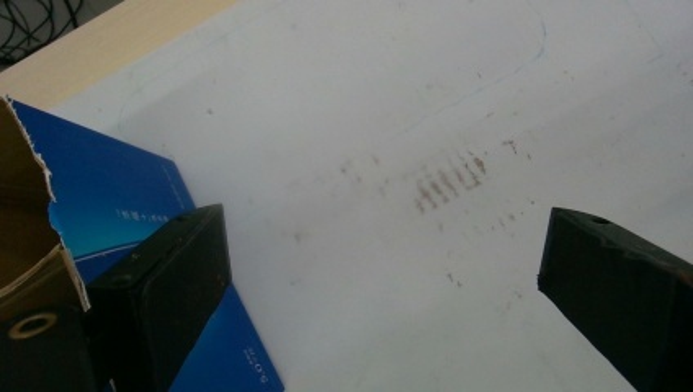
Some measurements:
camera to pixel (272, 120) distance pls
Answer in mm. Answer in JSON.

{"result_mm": 348}

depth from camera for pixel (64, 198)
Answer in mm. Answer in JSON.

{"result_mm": 196}

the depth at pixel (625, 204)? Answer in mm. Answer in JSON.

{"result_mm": 306}

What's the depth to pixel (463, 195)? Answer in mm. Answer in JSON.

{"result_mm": 322}

